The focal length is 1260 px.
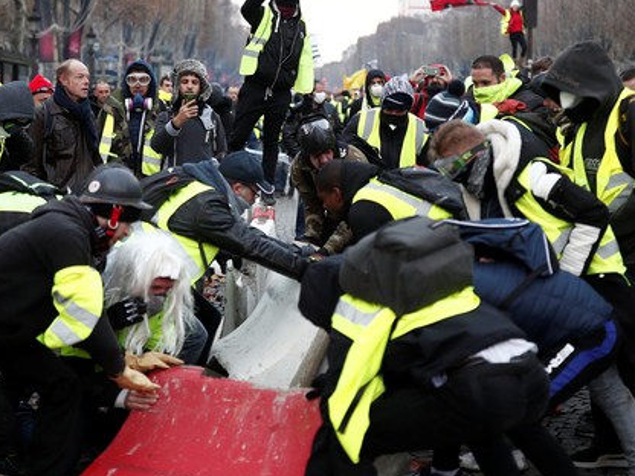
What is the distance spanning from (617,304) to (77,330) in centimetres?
228

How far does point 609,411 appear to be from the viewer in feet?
17.4

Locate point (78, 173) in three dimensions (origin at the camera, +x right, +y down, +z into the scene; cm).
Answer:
(-166, -45, 881)

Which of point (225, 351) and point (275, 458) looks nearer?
point (275, 458)

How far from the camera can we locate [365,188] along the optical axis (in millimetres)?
5472

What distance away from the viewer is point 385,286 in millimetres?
4267

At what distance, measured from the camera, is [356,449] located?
14.2 ft

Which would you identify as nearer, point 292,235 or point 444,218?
point 444,218

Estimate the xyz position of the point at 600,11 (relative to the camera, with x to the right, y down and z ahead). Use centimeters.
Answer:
(1673, -1339, 7485)

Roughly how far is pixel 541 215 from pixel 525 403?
120cm

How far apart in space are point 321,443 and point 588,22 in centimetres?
7671

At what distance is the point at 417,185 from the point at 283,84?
15.4ft

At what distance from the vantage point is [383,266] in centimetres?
428

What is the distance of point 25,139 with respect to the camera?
797 centimetres

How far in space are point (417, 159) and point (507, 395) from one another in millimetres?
4459

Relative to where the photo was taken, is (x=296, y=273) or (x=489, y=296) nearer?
(x=489, y=296)

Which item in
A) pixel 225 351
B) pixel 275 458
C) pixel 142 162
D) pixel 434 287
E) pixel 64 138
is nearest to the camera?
pixel 434 287

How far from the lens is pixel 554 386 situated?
490 centimetres

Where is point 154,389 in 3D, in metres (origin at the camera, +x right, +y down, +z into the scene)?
(-0.68, 0.63, 5.25)

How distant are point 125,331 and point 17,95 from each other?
2.29 meters

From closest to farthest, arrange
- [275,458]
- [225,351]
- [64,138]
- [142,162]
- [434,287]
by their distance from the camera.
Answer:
1. [434,287]
2. [275,458]
3. [225,351]
4. [64,138]
5. [142,162]

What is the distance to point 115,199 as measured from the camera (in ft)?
16.7

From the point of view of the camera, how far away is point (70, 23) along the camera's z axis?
5257 centimetres
